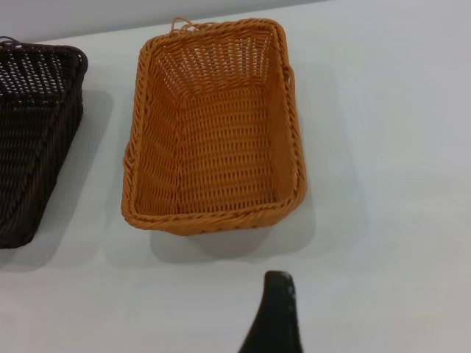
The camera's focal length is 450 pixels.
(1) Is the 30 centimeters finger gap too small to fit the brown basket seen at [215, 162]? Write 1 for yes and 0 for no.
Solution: 0
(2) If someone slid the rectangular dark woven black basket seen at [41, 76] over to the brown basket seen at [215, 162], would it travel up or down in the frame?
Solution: down
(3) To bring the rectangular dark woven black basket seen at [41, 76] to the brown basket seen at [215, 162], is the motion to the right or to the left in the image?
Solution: right
